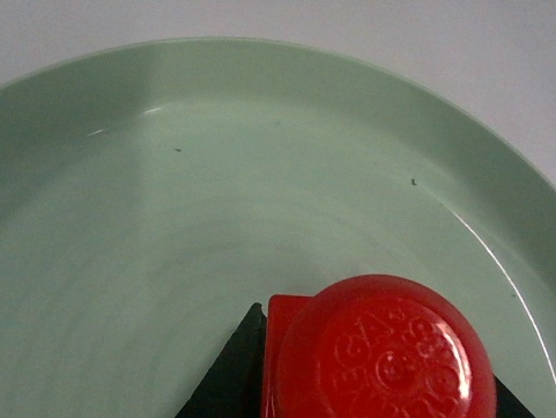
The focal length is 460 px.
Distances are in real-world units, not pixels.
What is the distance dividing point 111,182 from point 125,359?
0.045 m

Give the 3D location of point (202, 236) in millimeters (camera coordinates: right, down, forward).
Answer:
(-19, 7, 115)

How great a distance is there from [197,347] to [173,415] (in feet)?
0.046

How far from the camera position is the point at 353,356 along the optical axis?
0.219 feet

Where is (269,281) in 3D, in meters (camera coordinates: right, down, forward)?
(-0.002, 0.018, 0.111)

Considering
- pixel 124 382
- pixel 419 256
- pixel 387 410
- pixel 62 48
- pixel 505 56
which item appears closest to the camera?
pixel 387 410

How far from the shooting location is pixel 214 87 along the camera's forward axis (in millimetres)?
133

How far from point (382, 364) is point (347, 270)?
0.050 meters

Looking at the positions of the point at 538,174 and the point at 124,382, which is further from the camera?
the point at 538,174

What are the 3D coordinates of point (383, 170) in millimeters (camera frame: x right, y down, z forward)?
(30, -11, 132)

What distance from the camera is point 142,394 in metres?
0.096

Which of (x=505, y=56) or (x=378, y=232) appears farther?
(x=505, y=56)

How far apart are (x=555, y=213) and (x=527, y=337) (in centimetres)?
3.5

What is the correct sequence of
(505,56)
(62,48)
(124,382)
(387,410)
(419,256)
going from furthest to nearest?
(505,56) → (62,48) → (419,256) → (124,382) → (387,410)

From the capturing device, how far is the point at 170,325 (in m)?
0.104

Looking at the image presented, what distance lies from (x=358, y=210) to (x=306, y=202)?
14mm

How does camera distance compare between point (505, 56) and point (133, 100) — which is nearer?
point (133, 100)

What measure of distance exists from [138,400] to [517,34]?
0.187 metres

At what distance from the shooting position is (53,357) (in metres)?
0.098

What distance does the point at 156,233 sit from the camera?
11.5 cm

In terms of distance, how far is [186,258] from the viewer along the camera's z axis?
112 millimetres

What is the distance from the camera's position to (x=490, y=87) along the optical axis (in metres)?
0.161

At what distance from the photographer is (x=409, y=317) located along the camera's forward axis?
64 millimetres
